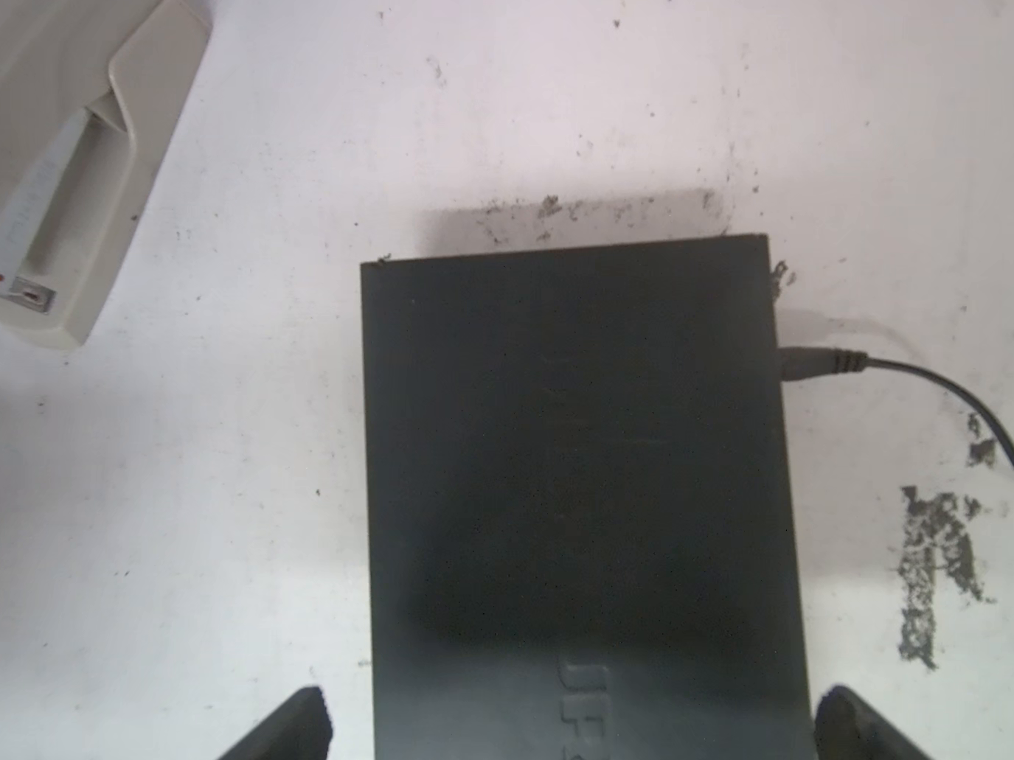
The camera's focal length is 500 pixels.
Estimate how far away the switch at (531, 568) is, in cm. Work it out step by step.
Physical size ≈ 10.2 cm
Endpoints: (369, 576), (797, 555)
Size in the image = √((797 − 369)² + (576 − 555)²) = 429 px
Distance = focal length × physical size / size in the image = 500 × 10.2 / 429 = 11.9 cm
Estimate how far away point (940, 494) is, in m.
0.142
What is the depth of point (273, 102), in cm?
15.5
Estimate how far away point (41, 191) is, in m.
0.133
